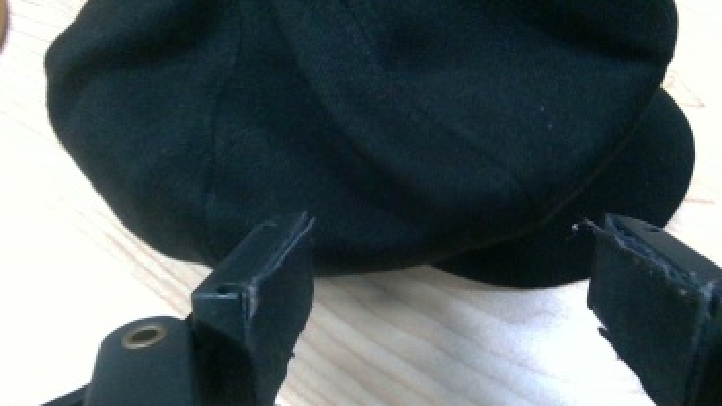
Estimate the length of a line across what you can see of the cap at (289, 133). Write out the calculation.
Physical span ~ 26.7 cm
Edges: (56, 133), (690, 133)
Span in the image = 690 - 56 = 634 px
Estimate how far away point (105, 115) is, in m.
0.140
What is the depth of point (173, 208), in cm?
13.3
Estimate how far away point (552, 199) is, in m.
0.131
